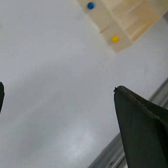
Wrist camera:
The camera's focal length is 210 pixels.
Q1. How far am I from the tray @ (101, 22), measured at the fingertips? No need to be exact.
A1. The fingertips are 18in from the tray @ (101, 22).

